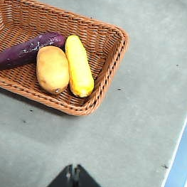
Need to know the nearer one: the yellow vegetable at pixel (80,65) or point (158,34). Pretty sure it's the yellow vegetable at pixel (80,65).
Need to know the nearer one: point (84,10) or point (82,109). Pretty sure it's point (82,109).
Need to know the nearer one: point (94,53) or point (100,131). Pretty sure it's point (100,131).
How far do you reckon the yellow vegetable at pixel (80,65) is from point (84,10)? Around 0.195m, point to point.
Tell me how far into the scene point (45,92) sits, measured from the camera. 0.573m or so.
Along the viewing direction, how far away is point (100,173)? 0.512m from the camera.
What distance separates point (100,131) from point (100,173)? The distance is about 0.076m.
